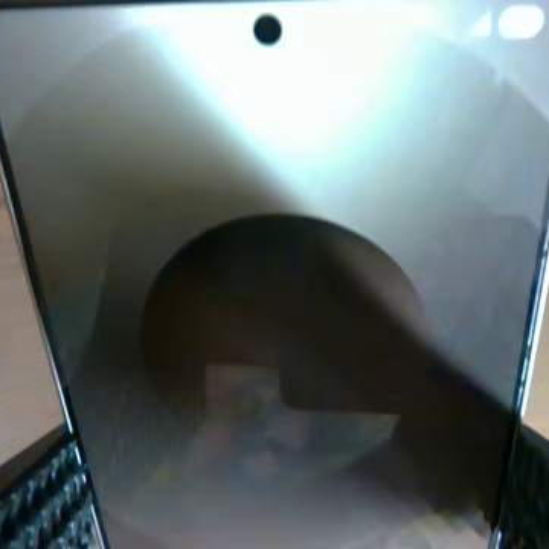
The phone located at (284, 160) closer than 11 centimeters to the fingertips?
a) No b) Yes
b) Yes
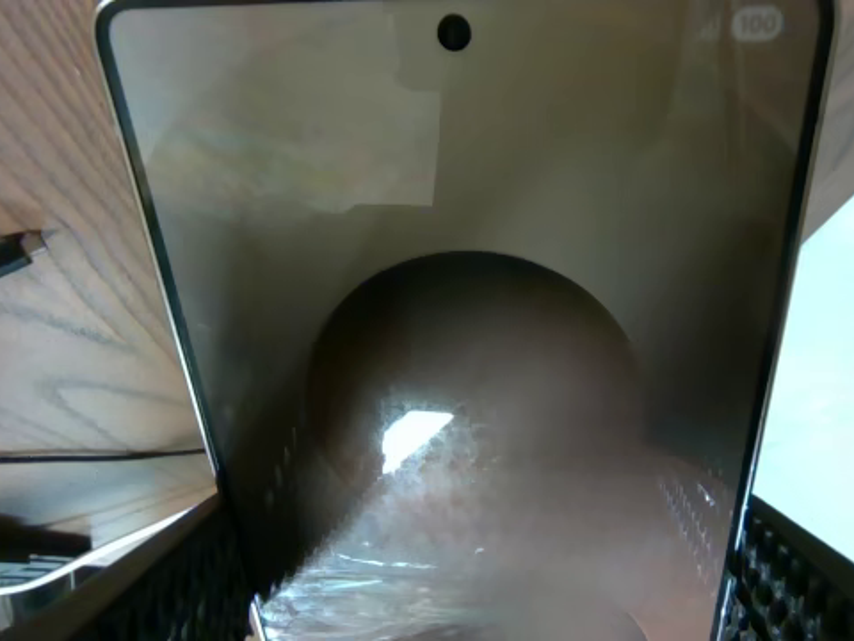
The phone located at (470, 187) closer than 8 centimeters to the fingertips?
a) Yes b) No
a) Yes
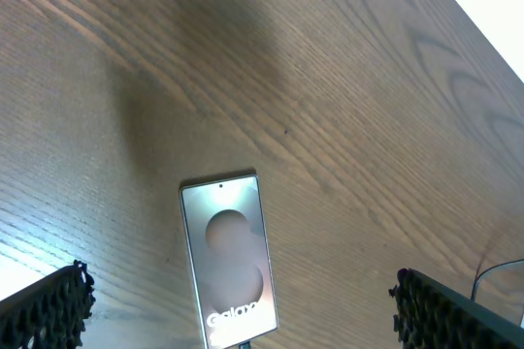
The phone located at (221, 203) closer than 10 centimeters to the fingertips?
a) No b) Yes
a) No
